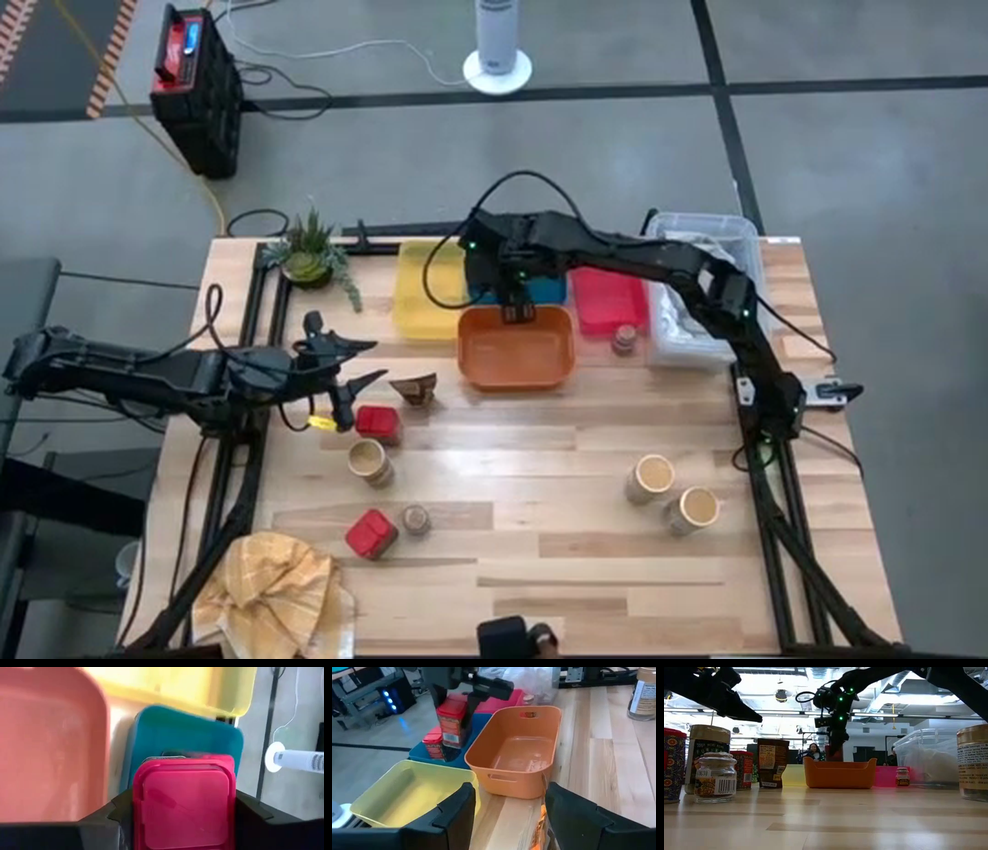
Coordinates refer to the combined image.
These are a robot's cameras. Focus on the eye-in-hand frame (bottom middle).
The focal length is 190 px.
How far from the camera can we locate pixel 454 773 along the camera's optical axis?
0.325 meters

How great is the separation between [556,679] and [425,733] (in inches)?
86.54

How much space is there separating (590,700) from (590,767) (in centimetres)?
29.2

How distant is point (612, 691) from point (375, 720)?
3.737m

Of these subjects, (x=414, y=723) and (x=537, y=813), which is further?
(x=414, y=723)

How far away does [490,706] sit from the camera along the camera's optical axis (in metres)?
0.598

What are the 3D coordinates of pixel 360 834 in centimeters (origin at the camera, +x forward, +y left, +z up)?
(3.5, 2.6, -1.5)

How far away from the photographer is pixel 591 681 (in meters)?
0.608

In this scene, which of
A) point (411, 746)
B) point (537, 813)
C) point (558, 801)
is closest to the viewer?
point (558, 801)

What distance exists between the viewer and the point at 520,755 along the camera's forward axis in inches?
16.22

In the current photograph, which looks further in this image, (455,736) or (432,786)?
(432,786)

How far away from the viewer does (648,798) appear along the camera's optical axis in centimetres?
27.8

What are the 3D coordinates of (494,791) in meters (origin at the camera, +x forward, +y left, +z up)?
(0.330, 0.000, -0.060)

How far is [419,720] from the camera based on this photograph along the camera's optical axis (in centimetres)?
286.8

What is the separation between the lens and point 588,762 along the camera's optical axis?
359 mm

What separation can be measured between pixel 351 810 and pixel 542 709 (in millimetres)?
402

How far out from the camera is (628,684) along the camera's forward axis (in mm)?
576

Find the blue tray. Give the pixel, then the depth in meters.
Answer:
(459, 760), 0.348 meters
